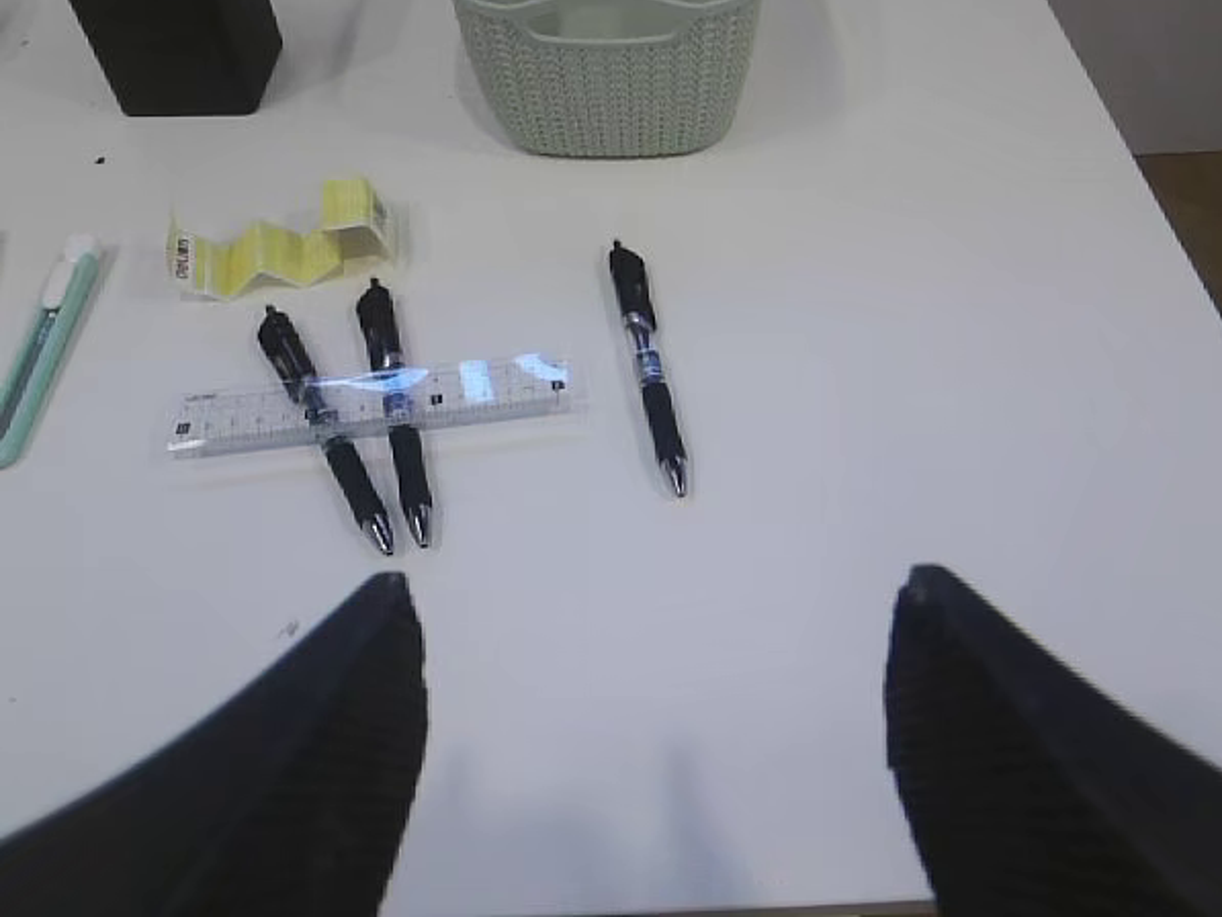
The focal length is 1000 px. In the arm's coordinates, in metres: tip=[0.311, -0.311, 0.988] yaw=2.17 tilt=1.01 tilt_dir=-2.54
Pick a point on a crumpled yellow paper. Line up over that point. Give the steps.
Crumpled yellow paper: at (277, 246)
Spot straight below the gripper: (647, 873)
Offset right in the image ~ -0.171 m
Offset up in the image ~ 0.274 m
Image right, in the arm's axes = (cos(yaw), sin(yaw)) = (cos(2.17), sin(2.17)) = (-0.564, 0.826)
Image up, in the arm's axes = (-sin(yaw), cos(yaw)) = (-0.826, -0.564)
Move = offset right * image right + offset up * image up = -0.171 * (-0.564, 0.826) + 0.274 * (-0.826, -0.564) = (-0.130, -0.296) m
New position = tip + move = (0.311, -0.311) + (-0.130, -0.296) = (0.181, -0.607) m
Distance to move = sqrt((-0.130)**2 + (-0.296)**2) = 0.323 m
Lined up before the move (within 0.02 m)? 0.323 >= 0.02, so no
